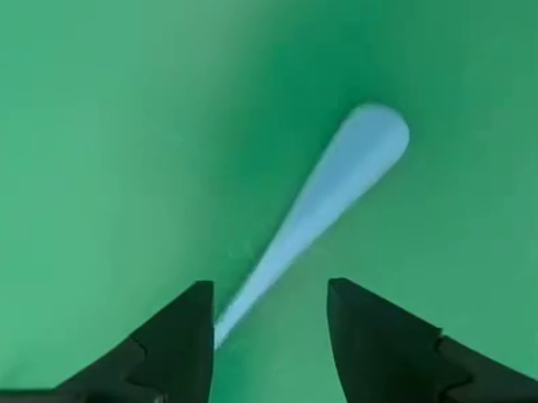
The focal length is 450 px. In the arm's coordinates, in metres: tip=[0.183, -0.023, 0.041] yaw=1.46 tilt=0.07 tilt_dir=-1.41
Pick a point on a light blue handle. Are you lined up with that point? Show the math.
Light blue handle: at (318, 210)
Spot straight below the gripper: (271, 232)
Error right in the picture ≈ 0.015 m
Error up in the picture ≈ 0.010 m
Picture right, in the arm's axes = (cos(yaw), sin(yaw)) = (cos(1.46), sin(1.46)) = (0.111, 0.994)
Picture up, in the arm's axes = (-sin(yaw), cos(yaw)) = (-0.994, 0.111)
Move = error right × picture right + error up × picture up = 0.015 × (0.111, 0.994) + 0.010 × (-0.994, 0.111) = (-0.008, 0.016) m
Goal = tip + move = (0.183, -0.023) + (-0.008, 0.016) = (0.175, -0.007) m
Distance to move = √((-0.008)² + 0.016²) = 0.018 m
Lined up (within 0.02 m)? 0.018 < 0.02, so yes
